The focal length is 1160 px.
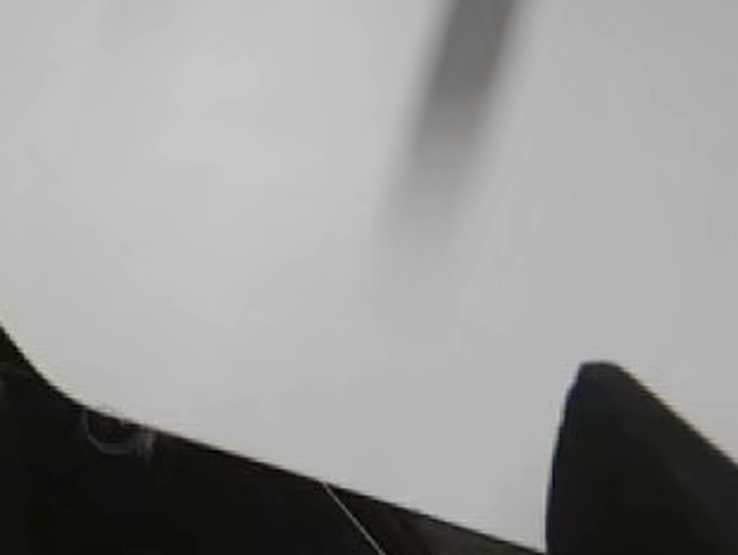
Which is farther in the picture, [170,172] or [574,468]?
[170,172]

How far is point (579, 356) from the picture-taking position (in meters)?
0.310

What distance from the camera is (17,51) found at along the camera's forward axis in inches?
13.13

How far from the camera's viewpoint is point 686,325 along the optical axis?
308mm

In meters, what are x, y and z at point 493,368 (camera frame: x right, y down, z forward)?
(0.033, 0.024, 0.312)

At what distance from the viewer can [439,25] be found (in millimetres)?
321

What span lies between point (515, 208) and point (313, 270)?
57 mm

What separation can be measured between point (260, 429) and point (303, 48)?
0.106 meters

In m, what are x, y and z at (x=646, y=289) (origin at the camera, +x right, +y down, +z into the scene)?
(0.072, 0.003, 0.309)

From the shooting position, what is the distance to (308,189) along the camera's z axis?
1.053ft

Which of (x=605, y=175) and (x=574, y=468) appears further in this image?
(x=605, y=175)

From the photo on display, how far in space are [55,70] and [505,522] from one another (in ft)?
0.583

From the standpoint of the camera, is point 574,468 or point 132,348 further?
point 132,348

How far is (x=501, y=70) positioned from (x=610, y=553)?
227 millimetres

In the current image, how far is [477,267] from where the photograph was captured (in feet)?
1.032

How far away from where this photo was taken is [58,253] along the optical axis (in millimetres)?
327

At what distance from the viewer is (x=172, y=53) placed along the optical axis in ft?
1.078

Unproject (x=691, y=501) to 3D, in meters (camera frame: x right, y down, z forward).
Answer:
(0.025, 0.017, 0.093)

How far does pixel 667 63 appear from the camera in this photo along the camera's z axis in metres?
0.313

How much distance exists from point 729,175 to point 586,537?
8.54 inches

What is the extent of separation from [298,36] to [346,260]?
6.5cm
